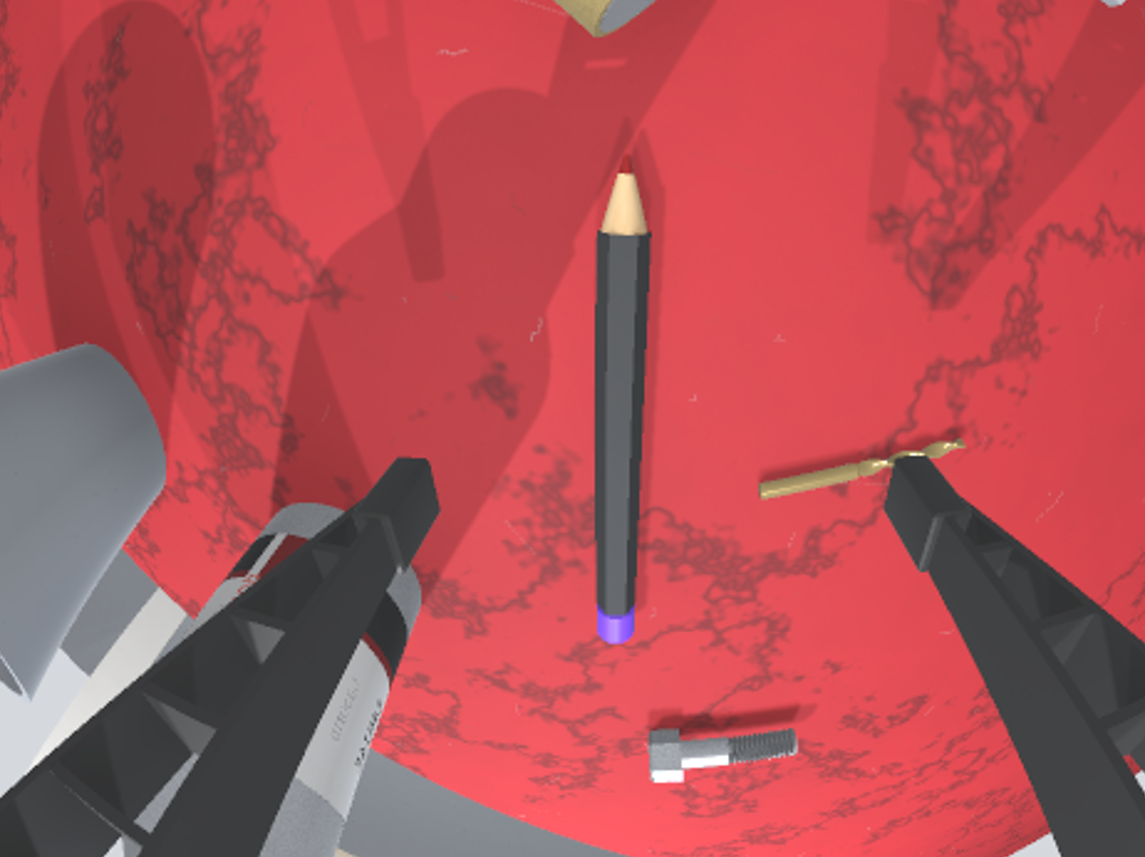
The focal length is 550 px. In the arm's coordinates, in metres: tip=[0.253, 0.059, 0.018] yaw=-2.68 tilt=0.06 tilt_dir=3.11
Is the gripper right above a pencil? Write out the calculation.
Pencil: pixel (620, 400)
Spot straight below the gripper: (654, 410)
Error right in the image ≈ -0.008 m
Error up in the image ≈ 0.007 m
Image right, in the arm's axes = (cos(yaw), sin(yaw)) = (cos(-2.68), sin(-2.68)) = (-0.895, -0.445)
Image up, in the arm's axes = (-sin(yaw), cos(yaw)) = (0.445, -0.895)
Move = error right × image right + error up × image up = -0.008 × (-0.895, -0.445) + 0.007 × (0.445, -0.895) = (0.010, -0.003) m
Goal = tip + move = (0.253, 0.059) + (0.010, -0.003) = (0.263, 0.056) m
Distance to move = √(0.010² + (-0.003)²) = 0.010 m
Lined up (within 0.02 m)? 0.010 < 0.02, so yes
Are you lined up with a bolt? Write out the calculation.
Bolt: pixel (712, 751)
Spot straight below the gripper: (654, 410)
Error right in the image ≈ 0.020 m
Error up in the image ≈ -0.139 m
Image right, in the arm's axes = (cos(yaw), sin(yaw)) = (cos(-2.68), sin(-2.68)) = (-0.895, -0.445)
Image up, in the arm's axes = (-sin(yaw), cos(yaw)) = (0.445, -0.895)
Move = error right × image right + error up × image up = 0.020 × (-0.895, -0.445) + (-0.139) × (0.445, -0.895) = (-0.080, 0.116) m
Goal = tip + move = (0.253, 0.059) + (-0.080, 0.116) = (0.173, 0.175) m
Distance to move = √((-0.080)² + 0.116²) = 0.141 m
Lined up (within 0.02 m)? 0.141 ≥ 0.02, so no
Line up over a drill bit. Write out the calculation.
Drill bit: pixel (846, 471)
Spot straight below the gripper: (654, 410)
Error right in the image ≈ 0.047 m
Error up in the image ≈ -0.018 m
Image right, in the arm's axes = (cos(yaw), sin(yaw)) = (cos(-2.68), sin(-2.68)) = (-0.895, -0.445)
Image up, in the arm's axes = (-sin(yaw), cos(yaw)) = (0.445, -0.895)
Move = error right × image right + error up × image up = 0.047 × (-0.895, -0.445) + (-0.018) × (0.445, -0.895) = (-0.050, -0.005) m
Goal = tip + move = (0.253, 0.059) + (-0.050, -0.005) = (0.203, 0.054) m
Distance to move = √((-0.050)² + (-0.005)²) = 0.050 m
Already lined up (within 0.02 m)? 0.050 ≥ 0.02, so no
